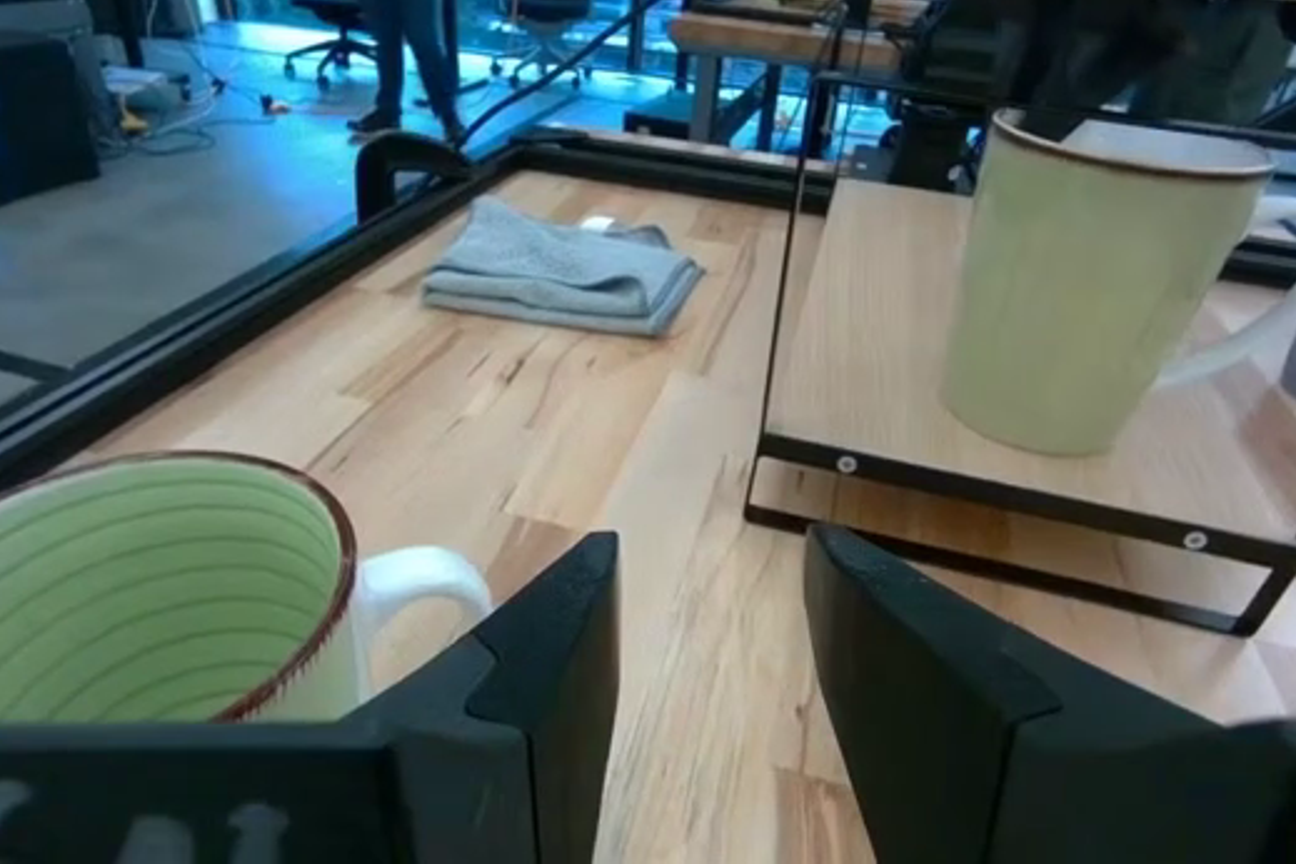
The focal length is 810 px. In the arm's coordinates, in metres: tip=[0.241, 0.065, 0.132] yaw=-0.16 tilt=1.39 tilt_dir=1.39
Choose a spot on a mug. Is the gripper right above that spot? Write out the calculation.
Mug: pixel (146, 590)
Where the gripper would land: below the image
Offset right in the image ≈ -0.121 m
Offset up in the image ≈ 0.059 m
Image right, in the arm's axes = (cos(yaw), sin(yaw)) = (cos(-0.16), sin(-0.16)) = (0.987, -0.159)
Image up, in the arm's axes = (-sin(yaw), cos(yaw)) = (0.159, 0.987)
Move = offset right · image right + offset up · image up = -0.121 · (0.987, -0.159) + 0.059 · (0.159, 0.987) = (-0.110, 0.077) m
New position = tip + move = (0.241, 0.065) + (-0.110, 0.077) = (0.131, 0.142) m
Distance to move = √((-0.110)² + 0.077²) = 0.134 m
Lined up (within 0.02 m)? 0.134 ≥ 0.02, so no
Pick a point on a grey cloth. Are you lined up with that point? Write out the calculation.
Grey cloth: pixel (535, 273)
Where the gripper would land: below the image
Offset right in the image ≈ -0.064 m
Offset up in the image ≈ 0.406 m
Image right, in the arm's axes = (cos(yaw), sin(yaw)) = (cos(-0.16), sin(-0.16)) = (0.987, -0.159)
Image up, in the arm's axes = (-sin(yaw), cos(yaw)) = (0.159, 0.987)
Move = offset right · image right + offset up · image up = -0.064 · (0.987, -0.159) + 0.406 · (0.159, 0.987) = (0.001, 0.411) m
New position = tip + move = (0.241, 0.065) + (0.001, 0.411) = (0.242, 0.476) m
Distance to move = √(0.001² + 0.411²) = 0.411 m
Lined up (within 0.02 m)? 0.411 ≥ 0.02, so no
